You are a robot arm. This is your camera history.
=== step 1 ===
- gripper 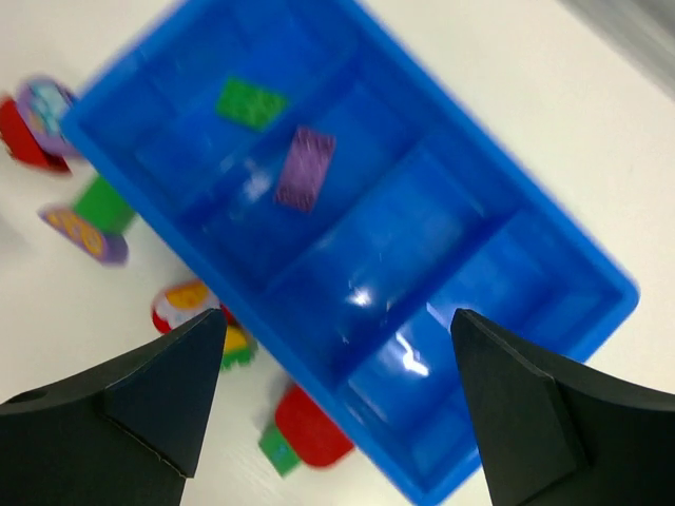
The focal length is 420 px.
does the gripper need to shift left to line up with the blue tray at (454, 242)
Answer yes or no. No.
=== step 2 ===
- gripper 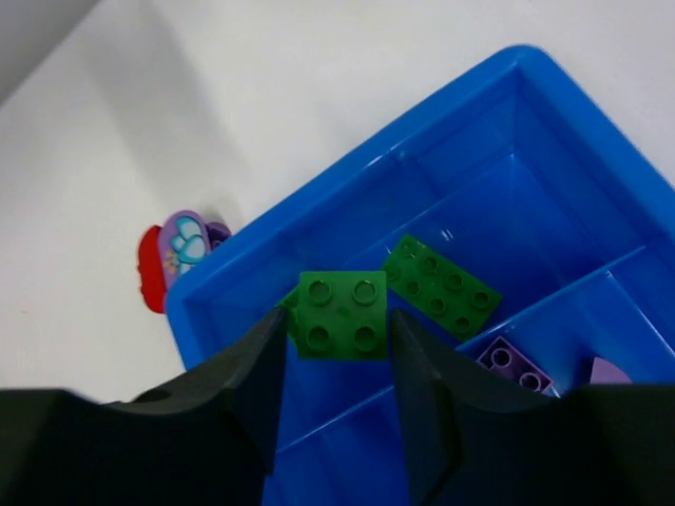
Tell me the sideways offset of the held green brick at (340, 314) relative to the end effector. Approximately 1 millimetre to the right.
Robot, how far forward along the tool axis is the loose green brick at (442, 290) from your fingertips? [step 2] About 50 millimetres along the axis.
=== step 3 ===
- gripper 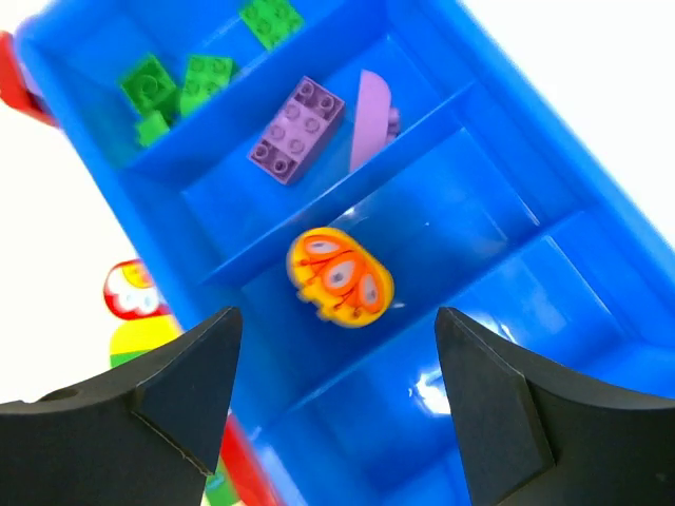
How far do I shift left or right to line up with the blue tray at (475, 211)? It comes to 84 millimetres to the right.
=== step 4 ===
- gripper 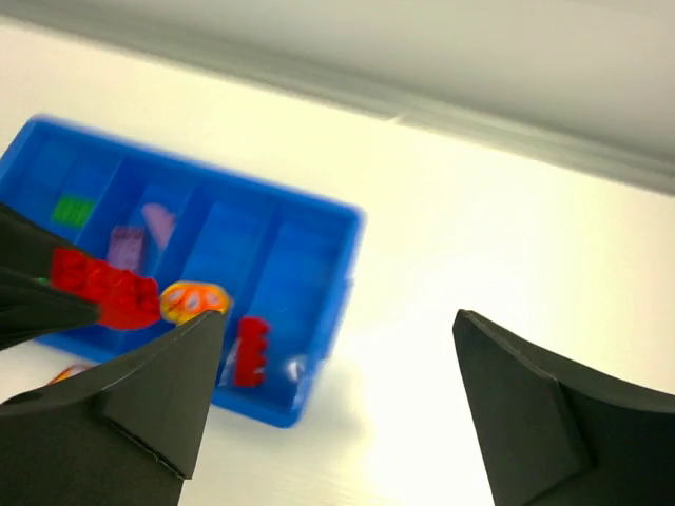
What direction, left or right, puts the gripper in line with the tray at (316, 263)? I'd say left.
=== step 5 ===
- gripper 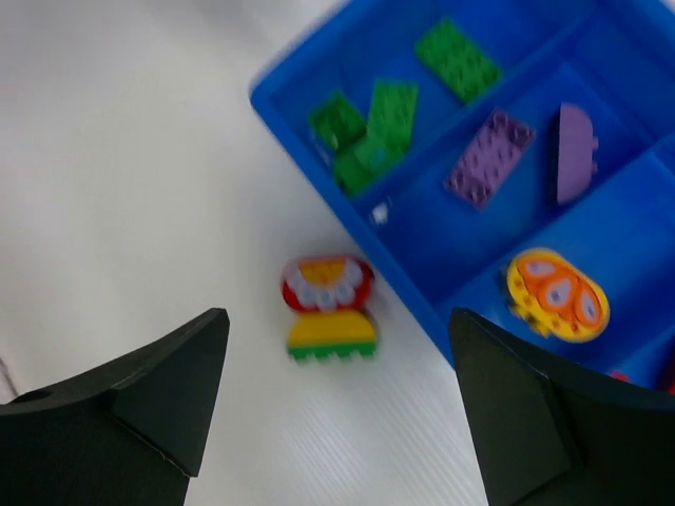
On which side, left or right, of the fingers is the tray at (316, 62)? That's left.
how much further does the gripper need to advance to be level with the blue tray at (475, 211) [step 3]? 108 millimetres.
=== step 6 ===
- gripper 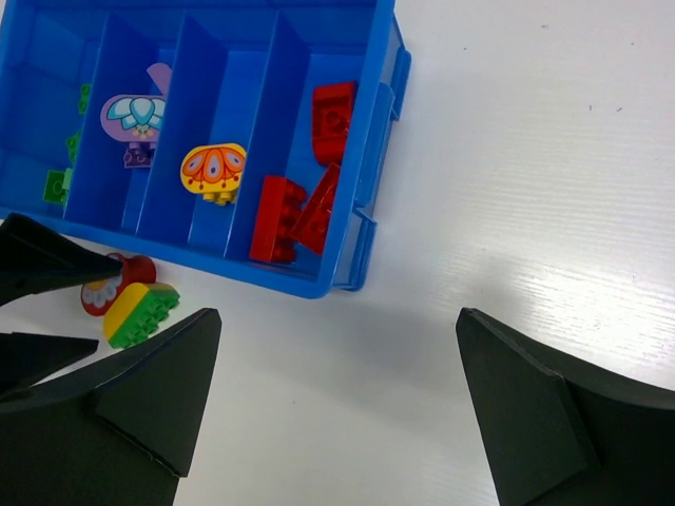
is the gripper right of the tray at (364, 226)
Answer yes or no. No.
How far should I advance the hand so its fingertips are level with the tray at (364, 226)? 130 millimetres.
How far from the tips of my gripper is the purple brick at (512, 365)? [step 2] Roughly 98 millimetres.
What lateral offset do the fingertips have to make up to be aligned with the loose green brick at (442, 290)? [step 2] It's 55 millimetres to the right.
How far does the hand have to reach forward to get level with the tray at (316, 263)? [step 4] About 211 millimetres along the axis.
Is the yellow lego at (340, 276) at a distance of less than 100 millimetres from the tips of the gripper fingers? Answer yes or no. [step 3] Yes.
